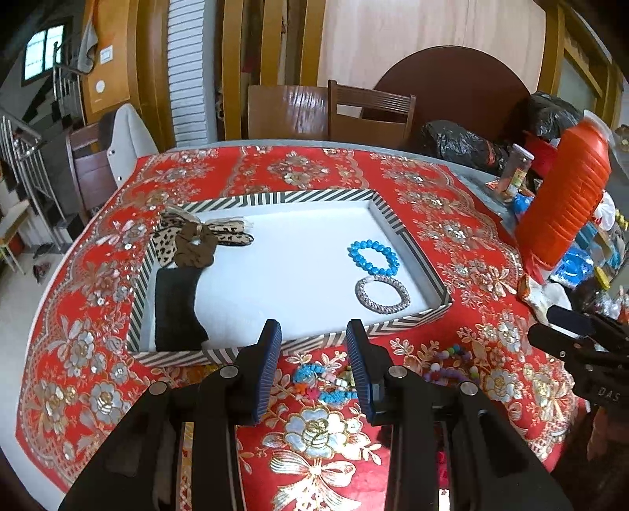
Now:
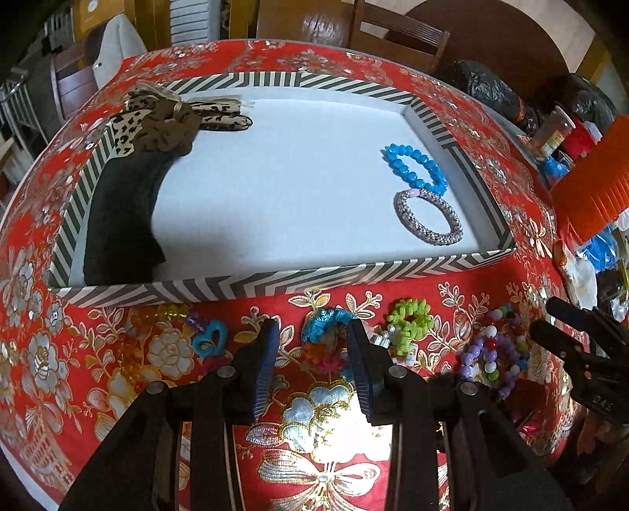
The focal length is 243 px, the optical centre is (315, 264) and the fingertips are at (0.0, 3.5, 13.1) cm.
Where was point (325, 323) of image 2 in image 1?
[308, 372]
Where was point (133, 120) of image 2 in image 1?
[167, 236]
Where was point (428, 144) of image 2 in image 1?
[386, 231]
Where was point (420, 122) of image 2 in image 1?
[380, 213]
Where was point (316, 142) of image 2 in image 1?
[299, 249]
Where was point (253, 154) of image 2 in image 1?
[255, 262]
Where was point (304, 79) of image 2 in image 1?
[287, 196]
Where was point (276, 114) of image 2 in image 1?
[269, 227]
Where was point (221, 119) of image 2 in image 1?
[231, 238]
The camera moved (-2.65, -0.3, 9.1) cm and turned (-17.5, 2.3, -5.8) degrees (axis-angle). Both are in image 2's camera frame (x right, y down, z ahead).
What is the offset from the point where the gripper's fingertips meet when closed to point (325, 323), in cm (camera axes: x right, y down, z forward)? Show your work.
Match in image 1: (308, 372)
Lens distortion: too large to triangulate
Depth by eye ≈ 13.2 cm
Right of the camera = (x − centre x) × depth ÷ focal length = (325 − 315) × 13.2 ÷ 243 = 0.5 cm
Down from the camera = (y − centre y) × depth ÷ focal length = (323 − 264) × 13.2 ÷ 243 = 3.2 cm
From the fingertips = (right, down, depth) − fingertips = (0.5, 3.2, 13.2) − (0.0, 3.5, 13.1) = (0.5, -0.3, 0.1) cm
Would closing now pinch that exact spot? yes
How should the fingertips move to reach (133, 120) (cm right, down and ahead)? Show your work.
Match in image 1: (167, 236)
Lens distortion: too large to triangulate
Depth by eye ≈ 14.3 cm
Right of the camera ≈ -16.5 cm
Down from the camera ≈ -13.0 cm
From the fingertips = (right, down, depth) − fingertips = (-16.5, -13.0, 14.3) − (0.0, 3.5, 13.1) = (-16.5, -16.5, 1.2) cm
Would closing now pinch that exact spot? no
